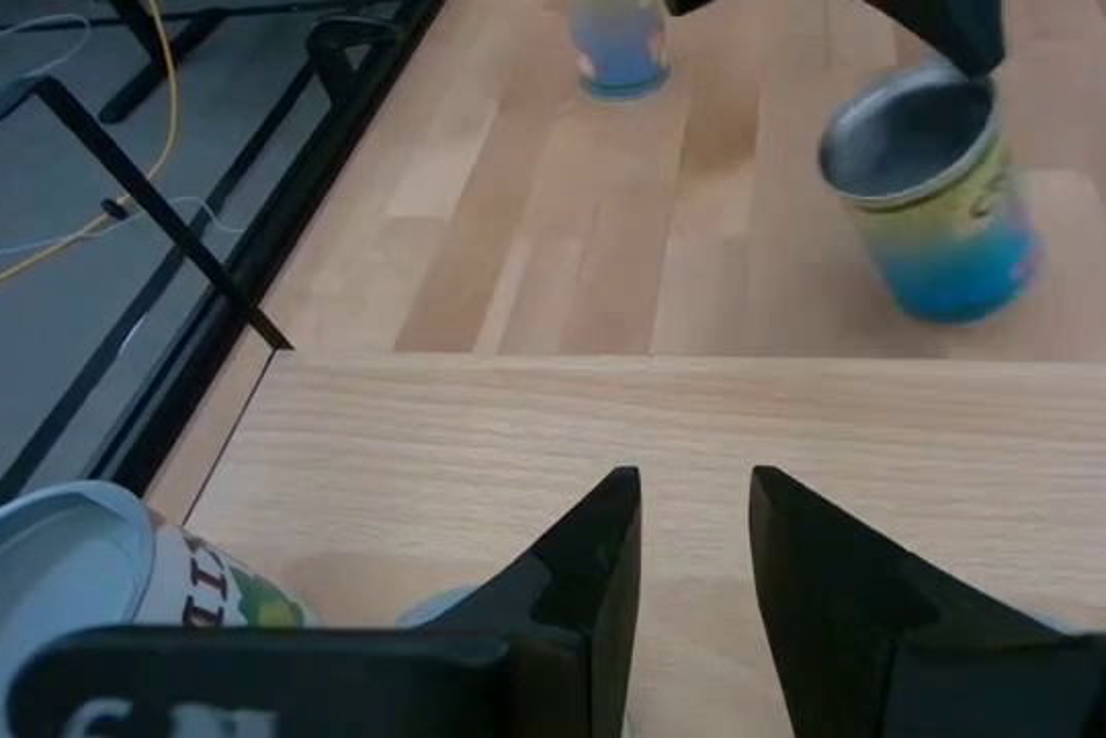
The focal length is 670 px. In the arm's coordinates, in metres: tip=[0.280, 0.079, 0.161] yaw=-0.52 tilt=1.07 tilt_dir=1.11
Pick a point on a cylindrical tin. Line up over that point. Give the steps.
Cylindrical tin: at (914, 150)
Spot straight below the gripper: (713, 698)
Offset right in the image ~ 0.095 m
Offset up in the image ~ 0.176 m
Image right, in the arm's axes = (cos(yaw), sin(yaw)) = (cos(-0.52), sin(-0.52)) = (0.868, -0.497)
Image up, in the arm's axes = (-sin(yaw), cos(yaw)) = (0.497, 0.868)
Move = offset right * image right + offset up * image up = 0.095 * (0.868, -0.497) + 0.176 * (0.497, 0.868) = (0.170, 0.106) m
Goal = tip + move = (0.280, 0.079) + (0.170, 0.106) = (0.450, 0.185) m
Distance to move = sqrt(0.170**2 + 0.106**2) = 0.200 m
Lined up already (within 0.02 m)? 0.200 >= 0.02, so no
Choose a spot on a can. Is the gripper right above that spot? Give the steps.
Can: at (80, 562)
Spot straight below the gripper: (713, 698)
Offset right in the image ~ -0.157 m
Offset up in the image ~ 0.017 m
Image right, in the arm's axes = (cos(yaw), sin(yaw)) = (cos(-0.52), sin(-0.52)) = (0.868, -0.497)
Image up, in the arm's axes = (-sin(yaw), cos(yaw)) = (0.497, 0.868)
Move = offset right * image right + offset up * image up = -0.157 * (0.868, -0.497) + 0.017 * (0.497, 0.868) = (-0.128, 0.093) m
Goal = tip + move = (0.280, 0.079) + (-0.128, 0.093) = (0.152, 0.172) m
Distance to move = sqrt((-0.128)**2 + 0.093**2) = 0.158 m
Lined up (within 0.02 m)? 0.158 >= 0.02, so no
